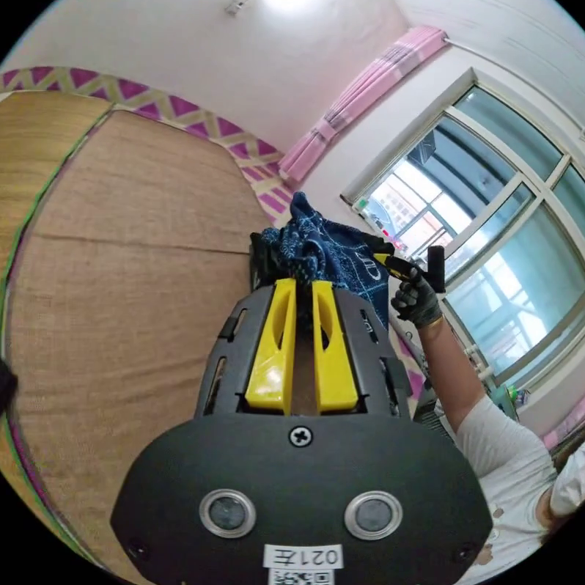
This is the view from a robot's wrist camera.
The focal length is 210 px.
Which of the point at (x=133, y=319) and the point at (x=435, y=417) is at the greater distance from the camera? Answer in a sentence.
Of the point at (x=133, y=319) and the point at (x=435, y=417), the one with the larger depth is the point at (x=435, y=417).

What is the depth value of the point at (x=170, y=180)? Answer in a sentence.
The point at (x=170, y=180) has a depth from the camera of 60.1 centimeters.

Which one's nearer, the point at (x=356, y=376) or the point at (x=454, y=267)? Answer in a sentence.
Weighing the point at (x=356, y=376) against the point at (x=454, y=267) for camera distance, the nearer is the point at (x=356, y=376).

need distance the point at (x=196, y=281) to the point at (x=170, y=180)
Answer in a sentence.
In the real scene, the point at (x=196, y=281) and the point at (x=170, y=180) are separated by 44.8 centimeters, point to point.

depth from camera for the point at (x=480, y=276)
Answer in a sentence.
The point at (x=480, y=276) has a depth from the camera of 94.6 centimeters.

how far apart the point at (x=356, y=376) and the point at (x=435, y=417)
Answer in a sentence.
distance from the point at (x=356, y=376) to the point at (x=435, y=417) is roughly 129.6 centimeters

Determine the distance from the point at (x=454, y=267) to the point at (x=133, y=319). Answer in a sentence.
The point at (x=454, y=267) and the point at (x=133, y=319) are 149.1 centimeters apart.

